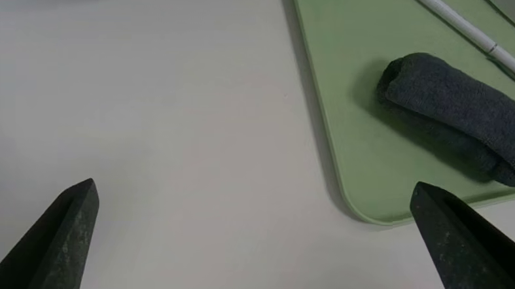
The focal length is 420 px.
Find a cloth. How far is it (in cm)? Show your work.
Position in the image: (461, 117)
Edges: (444, 148), (480, 82)
Size in pixels = √((480 − 444)² + (148 − 82)²) = 75 px
Physical size ≈ 5.1 cm
Distance from the camera = focal length × physical size ÷ size in pixels = 420 × 5.1 ÷ 75 = 28.6 cm
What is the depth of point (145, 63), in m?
0.330
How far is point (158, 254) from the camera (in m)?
0.317
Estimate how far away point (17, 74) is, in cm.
32.4
